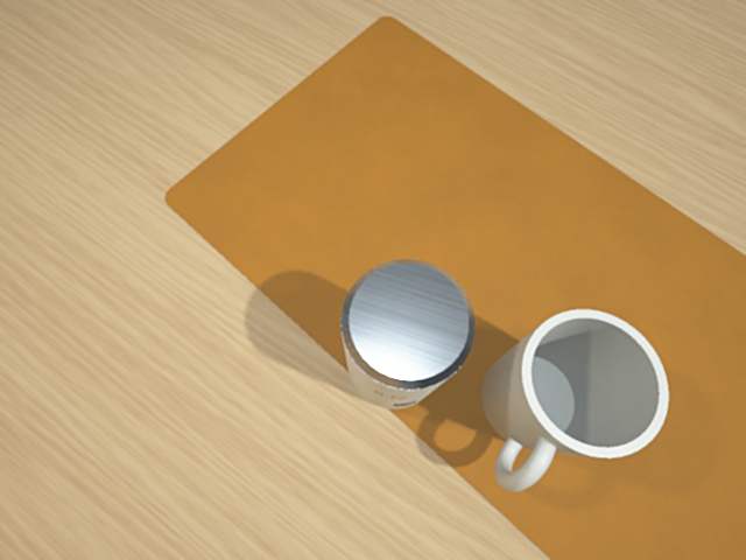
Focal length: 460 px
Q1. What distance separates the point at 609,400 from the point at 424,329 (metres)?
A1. 0.142

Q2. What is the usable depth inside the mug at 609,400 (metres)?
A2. 0.092

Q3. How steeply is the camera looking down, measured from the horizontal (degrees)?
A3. 70

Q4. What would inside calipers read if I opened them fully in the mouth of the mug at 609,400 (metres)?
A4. 0.066

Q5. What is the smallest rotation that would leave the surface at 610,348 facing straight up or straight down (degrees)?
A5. 88

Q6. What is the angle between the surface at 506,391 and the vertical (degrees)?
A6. 2

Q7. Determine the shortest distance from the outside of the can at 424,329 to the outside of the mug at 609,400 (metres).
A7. 0.030

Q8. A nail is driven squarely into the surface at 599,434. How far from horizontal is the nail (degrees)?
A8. 2

